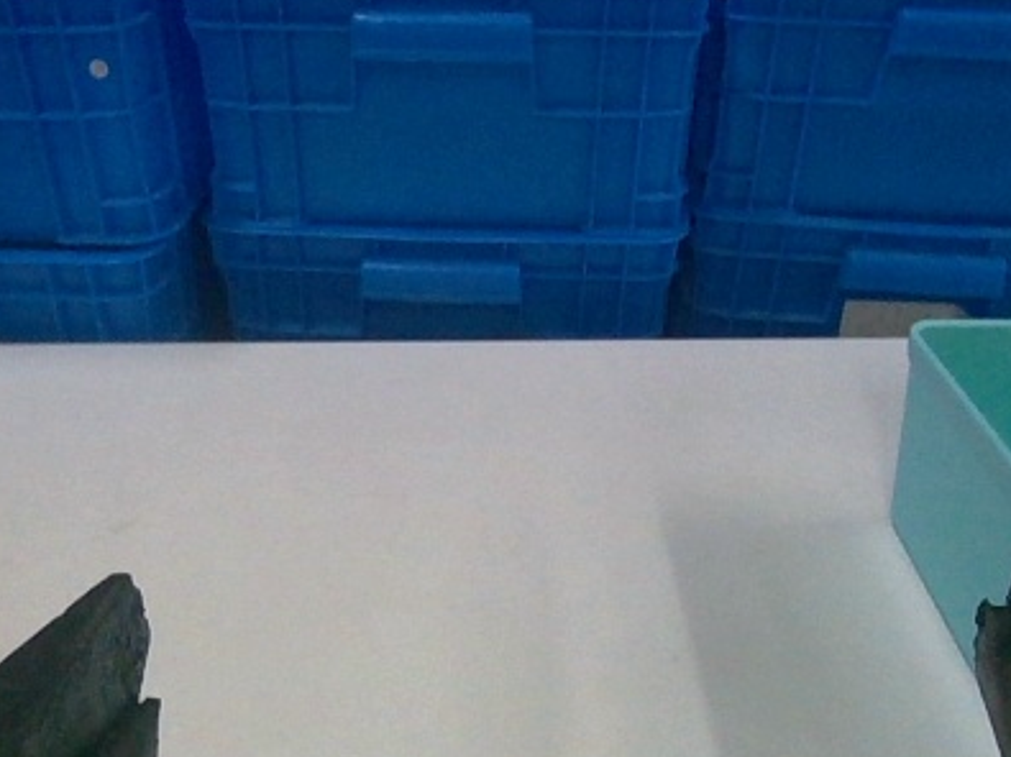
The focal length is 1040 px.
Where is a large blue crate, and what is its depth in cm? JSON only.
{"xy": [510, 98], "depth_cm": 60.6}
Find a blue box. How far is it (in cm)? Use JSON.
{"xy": [295, 280], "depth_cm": 67.1}
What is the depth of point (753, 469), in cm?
52.4
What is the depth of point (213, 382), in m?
0.590
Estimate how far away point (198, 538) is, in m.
0.479
